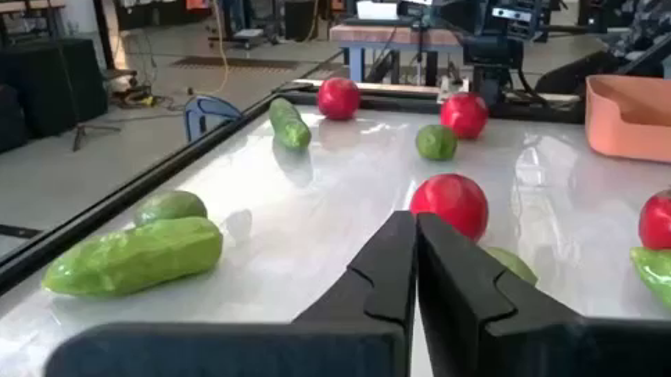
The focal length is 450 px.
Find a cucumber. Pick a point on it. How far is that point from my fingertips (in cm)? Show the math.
Where the fingertips would meet: pixel (418, 234), depth ≈ 11.0 cm
Cucumber: pixel (119, 262), depth ≈ 31.9 cm
Forward = object depth - fingertip depth = 31.9 - 11.0 = 20.9 cm
Right of the fingertips ≈ -19.4 cm
Down from the fingertips ≈ 5.7 cm
Straight-line distance = √(forward² + right² + down²) = √(20.9² + (-19.4)² + 5.7²) = 29.1 cm
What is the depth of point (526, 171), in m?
0.541
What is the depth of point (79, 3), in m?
3.593
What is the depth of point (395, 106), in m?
0.761
